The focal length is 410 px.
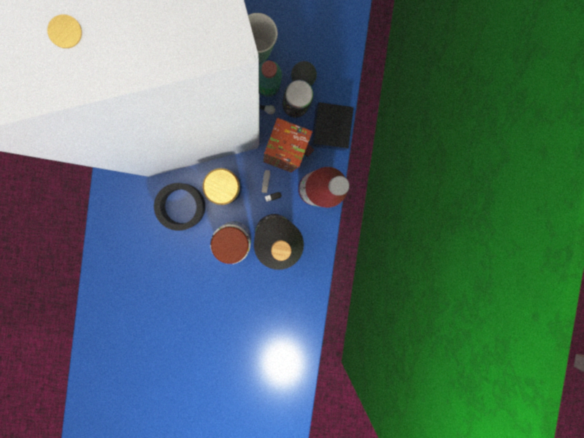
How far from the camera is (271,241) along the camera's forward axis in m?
0.66

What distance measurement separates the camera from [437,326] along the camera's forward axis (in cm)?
90.5

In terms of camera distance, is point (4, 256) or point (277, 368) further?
point (4, 256)

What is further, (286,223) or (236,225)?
(236,225)

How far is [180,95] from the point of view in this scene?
37.0 centimetres

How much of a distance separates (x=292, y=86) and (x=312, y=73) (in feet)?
0.27

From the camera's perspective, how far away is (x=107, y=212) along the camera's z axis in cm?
91.2

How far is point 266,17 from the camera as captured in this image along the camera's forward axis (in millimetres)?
818

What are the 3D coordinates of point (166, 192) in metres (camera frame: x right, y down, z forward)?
(-0.267, -0.057, 0.873)

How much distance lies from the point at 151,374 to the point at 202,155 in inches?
20.54

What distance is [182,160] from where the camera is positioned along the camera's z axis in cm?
79.5

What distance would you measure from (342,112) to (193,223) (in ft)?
1.32

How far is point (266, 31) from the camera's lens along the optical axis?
869mm

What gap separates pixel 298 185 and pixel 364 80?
906mm

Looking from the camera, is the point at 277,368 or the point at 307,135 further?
the point at 277,368

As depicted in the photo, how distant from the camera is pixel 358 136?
1.65m

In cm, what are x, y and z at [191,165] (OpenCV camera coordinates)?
(-22.6, -12.1, 92.0)
